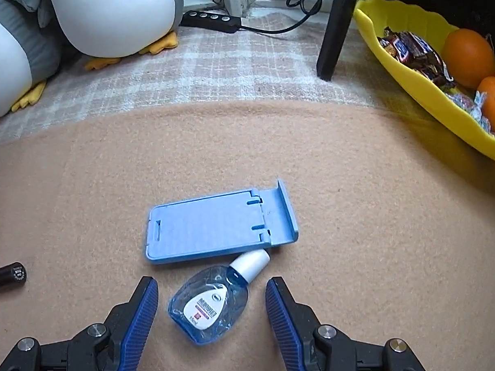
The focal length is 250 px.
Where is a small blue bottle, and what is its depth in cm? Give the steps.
Location: (213, 299)
Edge pixels: (183, 330), (263, 249)
Apparent size = √((263 - 183)² + (330 - 249)²) = 114 px
Physical size ≈ 5.5 cm
Distance = focal length × physical size / apparent size = 250 × 5.5 / 114 = 12.1 cm
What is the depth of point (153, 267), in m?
0.137
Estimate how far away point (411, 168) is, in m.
0.131
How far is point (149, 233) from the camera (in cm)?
13.4
